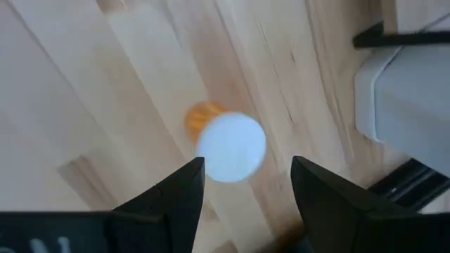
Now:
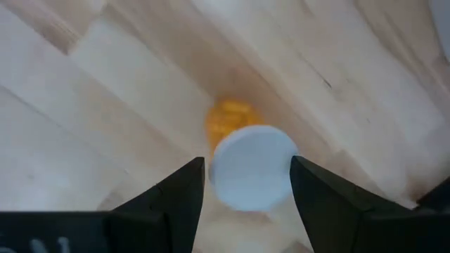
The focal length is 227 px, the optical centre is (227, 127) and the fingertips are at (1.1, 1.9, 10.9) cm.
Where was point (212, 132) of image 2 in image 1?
[192, 127]
